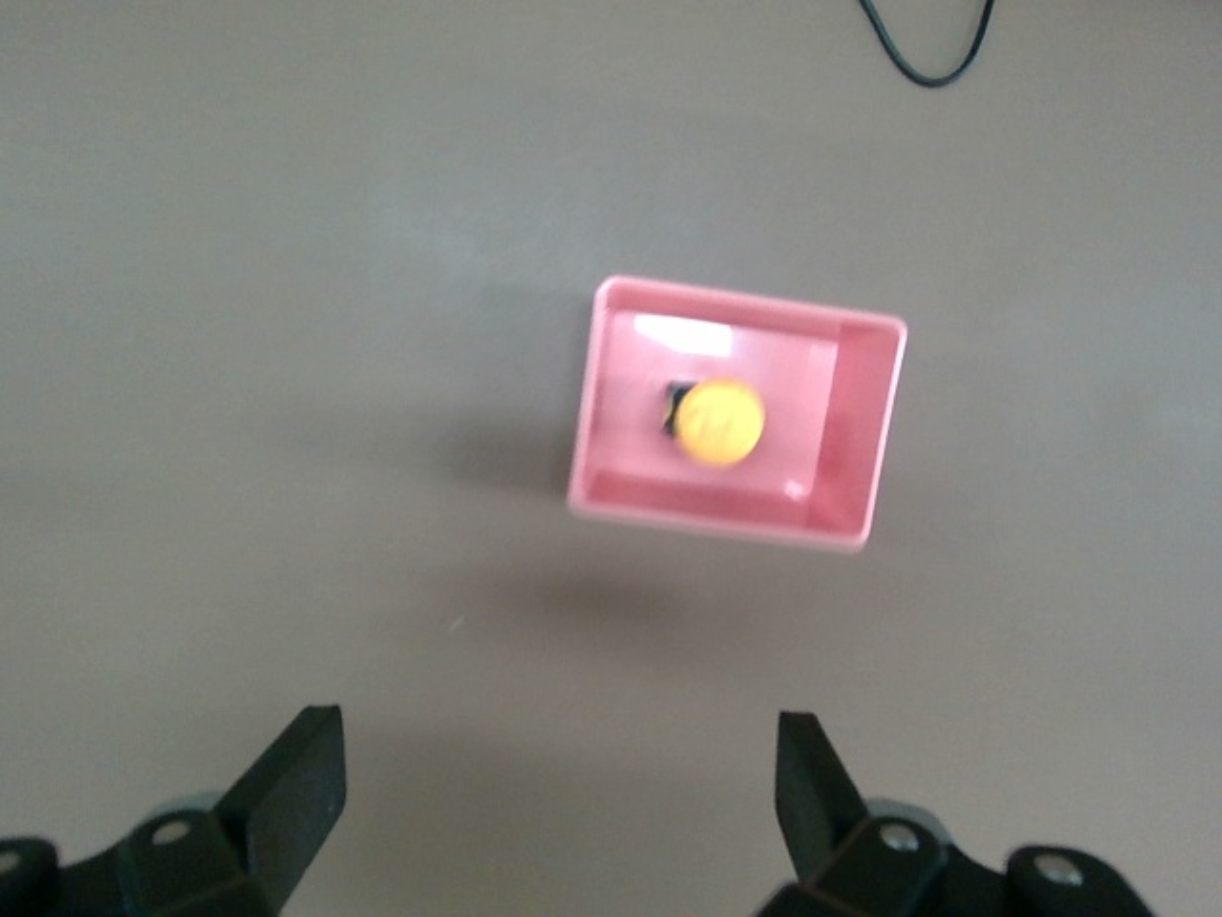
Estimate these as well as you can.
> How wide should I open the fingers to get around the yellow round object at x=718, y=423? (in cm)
4 cm
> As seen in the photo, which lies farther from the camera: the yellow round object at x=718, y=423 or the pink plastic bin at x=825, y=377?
the pink plastic bin
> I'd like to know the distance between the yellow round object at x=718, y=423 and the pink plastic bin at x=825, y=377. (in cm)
12 cm
